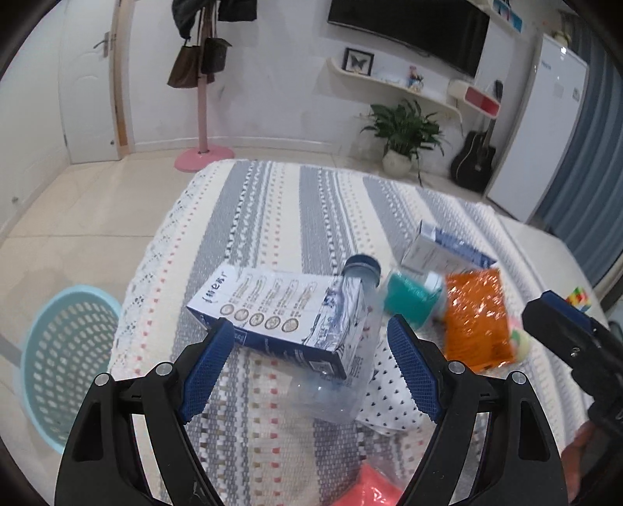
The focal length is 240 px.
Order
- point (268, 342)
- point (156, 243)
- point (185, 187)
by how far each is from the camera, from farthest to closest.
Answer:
1. point (185, 187)
2. point (156, 243)
3. point (268, 342)

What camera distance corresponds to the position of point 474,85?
1113mm

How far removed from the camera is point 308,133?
1450 mm

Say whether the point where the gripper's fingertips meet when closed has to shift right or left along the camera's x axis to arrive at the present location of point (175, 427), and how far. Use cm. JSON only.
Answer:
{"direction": "left", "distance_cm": 3.5}

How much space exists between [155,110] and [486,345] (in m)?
1.897

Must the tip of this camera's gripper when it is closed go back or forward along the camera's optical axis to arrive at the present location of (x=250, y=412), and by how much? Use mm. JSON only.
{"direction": "forward", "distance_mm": 22}

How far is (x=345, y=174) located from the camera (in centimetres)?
43.9

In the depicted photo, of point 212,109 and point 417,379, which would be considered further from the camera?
point 212,109

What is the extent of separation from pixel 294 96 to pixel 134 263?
1.286 metres

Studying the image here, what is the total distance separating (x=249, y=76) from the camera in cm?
112.0

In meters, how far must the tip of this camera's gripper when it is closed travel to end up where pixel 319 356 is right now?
0.023

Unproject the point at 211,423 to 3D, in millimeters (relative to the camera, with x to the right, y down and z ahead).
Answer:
(-77, 126, 139)

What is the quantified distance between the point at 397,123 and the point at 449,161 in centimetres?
75.0

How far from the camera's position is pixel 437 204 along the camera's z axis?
0.436 metres

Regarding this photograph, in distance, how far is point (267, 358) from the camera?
0.188m

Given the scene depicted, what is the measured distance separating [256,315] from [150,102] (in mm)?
1774

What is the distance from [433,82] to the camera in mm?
1170

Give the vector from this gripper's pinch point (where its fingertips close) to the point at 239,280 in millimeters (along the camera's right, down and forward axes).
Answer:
(-57, -17, 52)

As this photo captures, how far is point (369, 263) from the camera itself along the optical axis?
0.787ft

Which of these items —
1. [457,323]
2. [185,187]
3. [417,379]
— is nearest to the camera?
[417,379]

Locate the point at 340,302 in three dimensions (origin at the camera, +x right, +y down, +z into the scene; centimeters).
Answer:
(1.7, 2.8, 14.5)

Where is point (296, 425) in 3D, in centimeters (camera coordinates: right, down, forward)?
(-1.2, 12.9, 15.2)

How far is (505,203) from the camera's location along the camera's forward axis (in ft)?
4.890

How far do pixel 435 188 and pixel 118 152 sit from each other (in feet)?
7.658

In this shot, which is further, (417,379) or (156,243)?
(156,243)

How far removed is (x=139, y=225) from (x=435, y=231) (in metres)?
1.042
